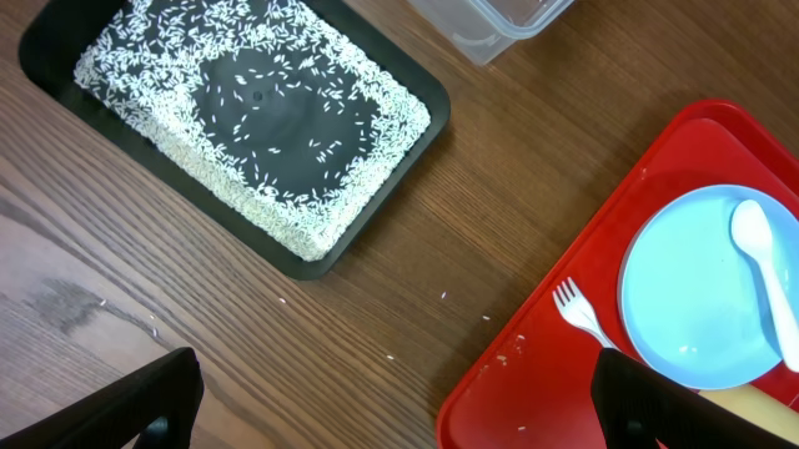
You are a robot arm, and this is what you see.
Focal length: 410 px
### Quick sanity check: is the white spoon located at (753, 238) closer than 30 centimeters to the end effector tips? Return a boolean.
false

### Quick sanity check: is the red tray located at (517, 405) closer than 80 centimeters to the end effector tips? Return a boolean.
true

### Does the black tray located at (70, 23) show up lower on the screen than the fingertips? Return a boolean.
false

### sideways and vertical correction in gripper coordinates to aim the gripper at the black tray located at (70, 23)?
left by 24.5 centimeters / up by 7.6 centimeters

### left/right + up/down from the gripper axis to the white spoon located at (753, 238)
right by 32.0 centimeters / down by 9.8 centimeters

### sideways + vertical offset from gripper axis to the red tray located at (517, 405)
right by 10.8 centimeters / down by 23.9 centimeters

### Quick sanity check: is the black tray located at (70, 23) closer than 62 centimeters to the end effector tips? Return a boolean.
true

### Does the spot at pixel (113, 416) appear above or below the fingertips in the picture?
below

